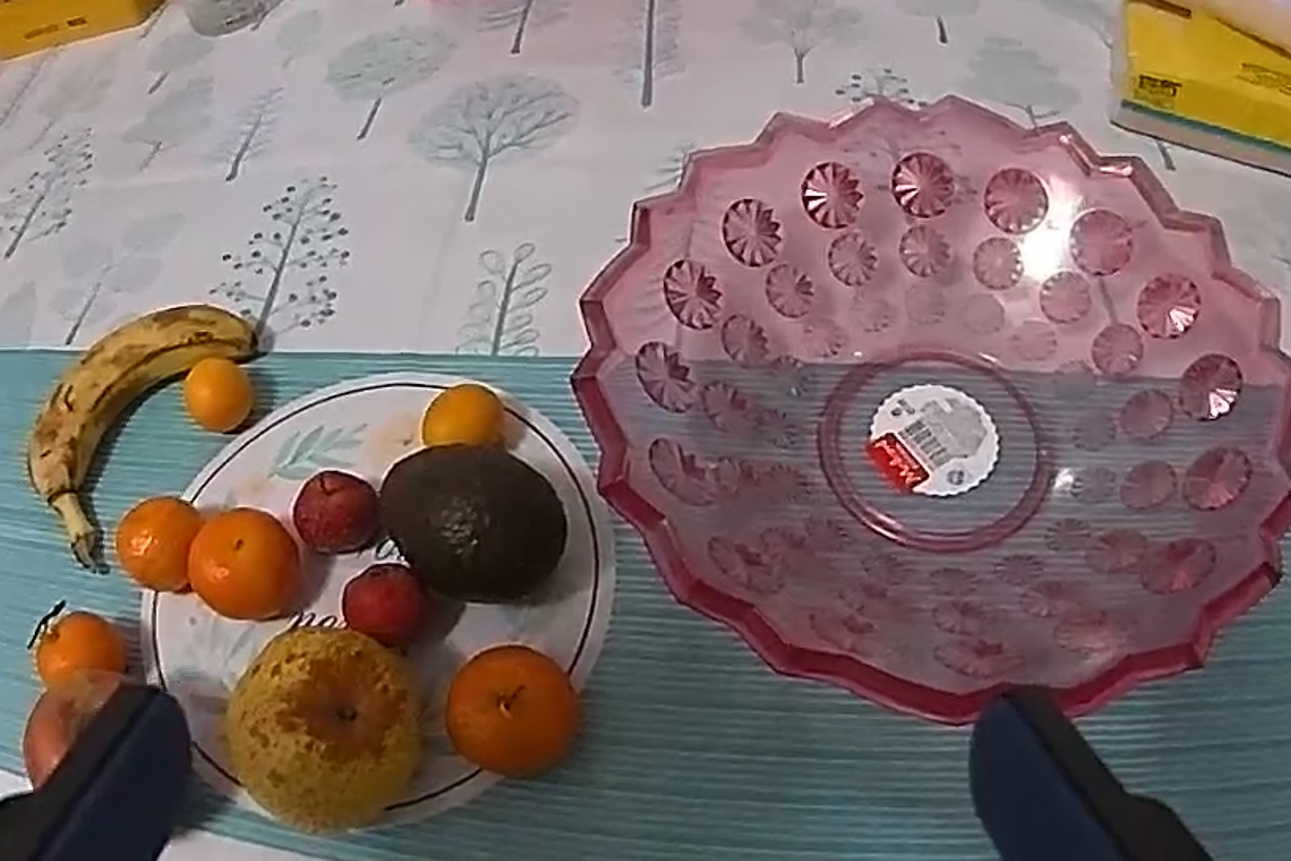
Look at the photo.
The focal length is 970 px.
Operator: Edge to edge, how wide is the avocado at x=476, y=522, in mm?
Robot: 67 mm
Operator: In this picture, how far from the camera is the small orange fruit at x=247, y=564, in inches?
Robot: 13.9 in
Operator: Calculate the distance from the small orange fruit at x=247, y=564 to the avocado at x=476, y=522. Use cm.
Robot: 9.7 cm
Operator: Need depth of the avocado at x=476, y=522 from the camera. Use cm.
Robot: 33.0 cm
